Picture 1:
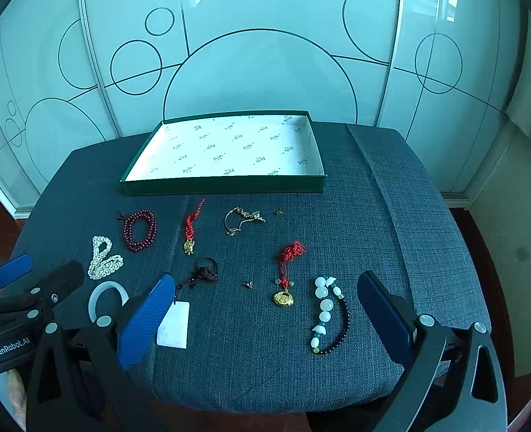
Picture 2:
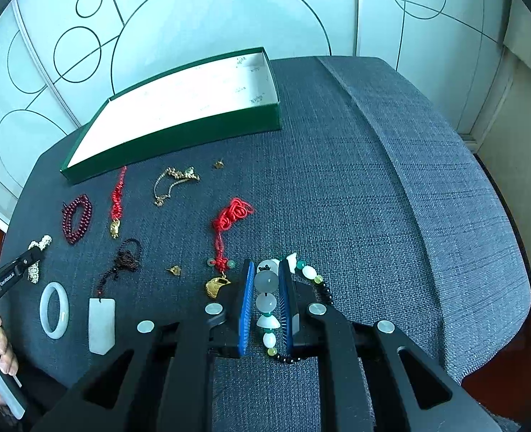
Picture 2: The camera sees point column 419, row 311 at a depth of 12.0 centimeters.
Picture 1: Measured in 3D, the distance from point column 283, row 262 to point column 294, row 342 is 9.2 centimeters.
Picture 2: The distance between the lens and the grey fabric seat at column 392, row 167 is 18.5 centimeters.
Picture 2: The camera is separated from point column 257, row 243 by 16.6 centimeters.
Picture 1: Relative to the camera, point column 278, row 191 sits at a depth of 32.4 centimeters.
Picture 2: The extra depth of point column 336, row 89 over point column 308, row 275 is 11.4 centimeters.
